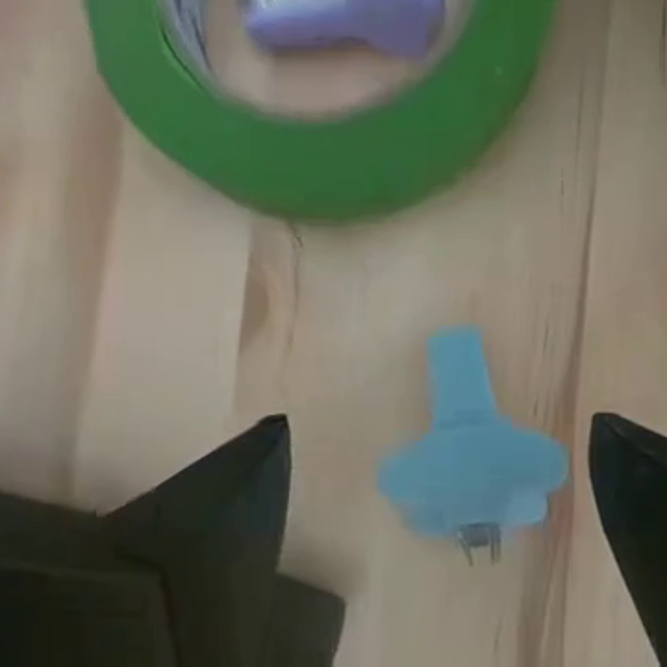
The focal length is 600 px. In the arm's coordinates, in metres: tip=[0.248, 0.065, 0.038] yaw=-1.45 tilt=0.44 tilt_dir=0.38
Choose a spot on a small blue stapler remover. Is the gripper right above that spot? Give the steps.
Small blue stapler remover: at (469, 462)
Spot straight below the gripper: (446, 434)
Error right in the image ≈ 0.004 m
Error up in the image ≈ -0.005 m
Image right, in the arm's axes = (cos(yaw), sin(yaw)) = (cos(-1.45), sin(-1.45)) = (0.121, -0.993)
Image up, in the arm's axes = (-sin(yaw), cos(yaw)) = (0.993, 0.121)
Move = error right * image right + error up * image up = 0.004 * (0.121, -0.993) + (-0.005) * (0.993, 0.121) = (-0.004, -0.005) m
New position = tip + move = (0.248, 0.065) + (-0.004, -0.005) = (0.244, 0.060) m
Length of the move = sqrt((-0.004)^2 + (-0.005)^2) = 0.006 m
Lined up (within 0.02 m)? 0.006 < 0.02, so yes
